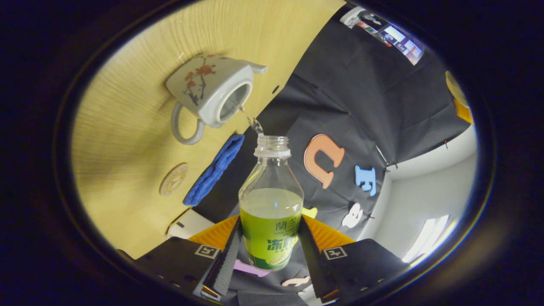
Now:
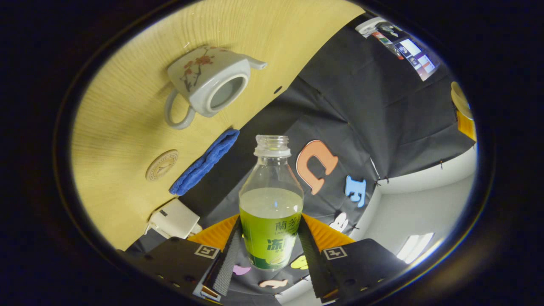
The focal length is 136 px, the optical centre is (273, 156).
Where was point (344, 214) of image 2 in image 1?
[358, 204]
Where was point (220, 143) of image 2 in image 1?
[227, 150]
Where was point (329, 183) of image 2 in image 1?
[339, 175]
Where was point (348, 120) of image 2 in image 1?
[348, 110]
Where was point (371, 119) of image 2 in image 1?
[371, 107]
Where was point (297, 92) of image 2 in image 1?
[295, 89]
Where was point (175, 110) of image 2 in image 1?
[182, 125]
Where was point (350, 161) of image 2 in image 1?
[356, 151]
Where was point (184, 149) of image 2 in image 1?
[193, 161]
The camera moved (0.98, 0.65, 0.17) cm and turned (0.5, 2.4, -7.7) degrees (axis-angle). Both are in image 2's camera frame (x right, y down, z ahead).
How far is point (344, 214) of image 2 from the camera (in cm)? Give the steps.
In image 1: (358, 204)
Lens distortion: too large to triangulate
Estimated depth ≈ 98.5 cm
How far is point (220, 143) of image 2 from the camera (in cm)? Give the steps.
In image 1: (227, 150)
Lens distortion: small
Corrected for the turn = (227, 150) rotated by (-0.5, -2.4, 7.7) degrees = (222, 145)
Shift in x = 222 − 220 = 2 px, too small to triangulate
Estimated depth ≈ 45.2 cm
